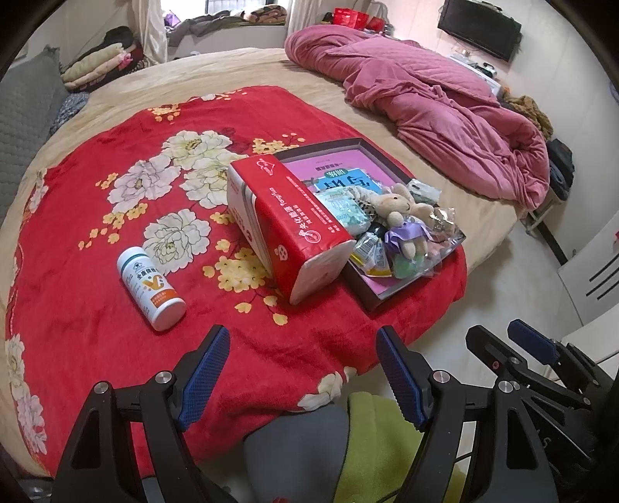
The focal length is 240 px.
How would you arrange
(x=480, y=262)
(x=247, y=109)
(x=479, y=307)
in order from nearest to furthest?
(x=480, y=262) → (x=247, y=109) → (x=479, y=307)

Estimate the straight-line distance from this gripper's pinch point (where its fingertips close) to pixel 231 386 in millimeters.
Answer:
126

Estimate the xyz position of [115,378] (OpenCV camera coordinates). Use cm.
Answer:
(-22.2, 13.4, 18.9)

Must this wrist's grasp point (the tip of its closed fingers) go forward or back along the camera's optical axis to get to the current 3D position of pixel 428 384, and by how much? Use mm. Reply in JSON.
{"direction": "back", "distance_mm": 63}

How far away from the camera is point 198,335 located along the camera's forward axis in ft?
0.794

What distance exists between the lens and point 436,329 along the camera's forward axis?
801mm

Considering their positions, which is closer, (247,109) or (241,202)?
(241,202)

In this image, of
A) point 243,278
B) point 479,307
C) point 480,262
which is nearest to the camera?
point 243,278

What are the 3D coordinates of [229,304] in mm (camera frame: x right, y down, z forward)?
(-89, 47, 271)

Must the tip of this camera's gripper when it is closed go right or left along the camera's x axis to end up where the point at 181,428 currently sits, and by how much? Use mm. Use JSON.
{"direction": "left", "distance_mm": 41}

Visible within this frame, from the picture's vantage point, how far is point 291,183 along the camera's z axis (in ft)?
0.901

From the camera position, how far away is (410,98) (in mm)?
487

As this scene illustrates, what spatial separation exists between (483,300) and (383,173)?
2.938 ft

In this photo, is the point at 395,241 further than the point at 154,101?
No

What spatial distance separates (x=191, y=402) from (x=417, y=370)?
0.274ft

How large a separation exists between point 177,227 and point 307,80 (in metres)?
0.851

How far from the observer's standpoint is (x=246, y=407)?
198 mm

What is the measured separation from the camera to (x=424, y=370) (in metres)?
0.076

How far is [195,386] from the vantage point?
2.91 inches

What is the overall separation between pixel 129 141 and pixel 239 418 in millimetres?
637

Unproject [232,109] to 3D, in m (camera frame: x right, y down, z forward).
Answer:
(-0.197, -0.417, 0.522)

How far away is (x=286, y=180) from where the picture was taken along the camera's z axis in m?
0.275

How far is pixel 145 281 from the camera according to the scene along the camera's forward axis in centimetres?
22.9

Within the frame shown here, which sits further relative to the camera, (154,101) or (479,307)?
(479,307)

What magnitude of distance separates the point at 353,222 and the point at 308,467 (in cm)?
28.2

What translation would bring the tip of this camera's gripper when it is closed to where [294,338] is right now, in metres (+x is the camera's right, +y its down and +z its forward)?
(-0.011, 0.042, 0.112)

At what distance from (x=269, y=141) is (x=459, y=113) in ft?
1.719
